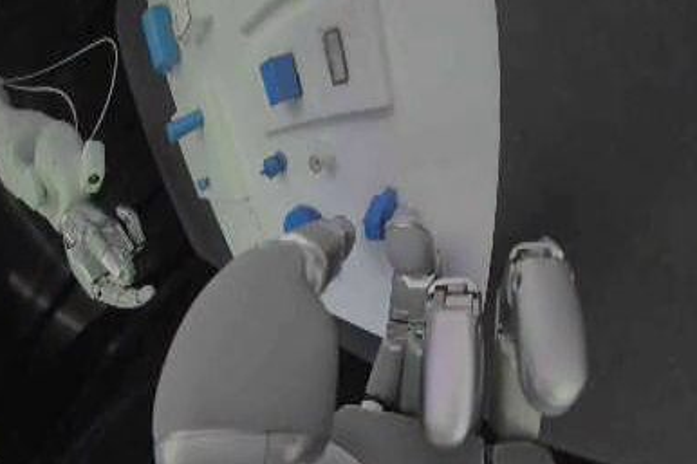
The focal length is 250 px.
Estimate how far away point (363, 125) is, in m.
0.133
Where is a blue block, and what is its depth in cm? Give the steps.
Position in the image: (278, 73)
Edges: (274, 57), (286, 100)
Size in the image = √((286 − 274)² + (100 − 57)²) = 45 px
True size ≈ 2.2 cm
Distance from the camera = focal length × true size / size in the image = 250 × 2.2 / 45 = 12.2 cm
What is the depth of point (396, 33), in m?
0.094
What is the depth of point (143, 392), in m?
0.644
